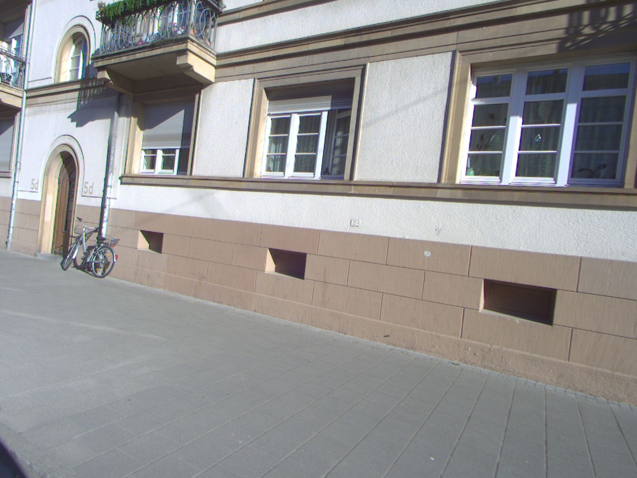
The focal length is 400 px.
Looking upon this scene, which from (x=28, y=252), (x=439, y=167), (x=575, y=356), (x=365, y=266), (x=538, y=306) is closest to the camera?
(x=575, y=356)

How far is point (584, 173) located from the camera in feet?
18.3

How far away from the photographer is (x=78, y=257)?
32.9 ft

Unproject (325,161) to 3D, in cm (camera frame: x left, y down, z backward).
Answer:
(-12, -137, -752)

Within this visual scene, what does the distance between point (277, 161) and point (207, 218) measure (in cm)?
178

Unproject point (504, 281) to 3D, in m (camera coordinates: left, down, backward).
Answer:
(-2.40, 0.54, -5.38)

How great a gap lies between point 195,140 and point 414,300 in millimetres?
5344

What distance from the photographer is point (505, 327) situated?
537 cm

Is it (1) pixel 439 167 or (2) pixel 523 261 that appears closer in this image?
(2) pixel 523 261

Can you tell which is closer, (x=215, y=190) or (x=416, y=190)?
(x=416, y=190)

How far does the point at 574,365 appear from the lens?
4981 mm

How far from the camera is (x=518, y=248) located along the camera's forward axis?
5395mm

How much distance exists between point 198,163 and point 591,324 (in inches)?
274

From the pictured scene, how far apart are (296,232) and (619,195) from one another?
436 centimetres

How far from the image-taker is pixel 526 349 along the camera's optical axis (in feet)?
17.2

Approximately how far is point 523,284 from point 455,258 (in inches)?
34.5

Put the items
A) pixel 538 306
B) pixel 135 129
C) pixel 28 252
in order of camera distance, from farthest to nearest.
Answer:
pixel 28 252, pixel 135 129, pixel 538 306

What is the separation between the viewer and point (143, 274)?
28.6ft

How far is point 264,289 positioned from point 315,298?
1.06 meters

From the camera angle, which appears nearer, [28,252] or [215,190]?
[215,190]

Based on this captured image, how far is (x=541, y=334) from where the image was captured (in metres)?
5.18

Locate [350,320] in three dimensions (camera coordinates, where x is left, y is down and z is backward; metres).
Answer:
(-0.50, 1.23, -6.37)

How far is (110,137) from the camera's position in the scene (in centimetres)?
964
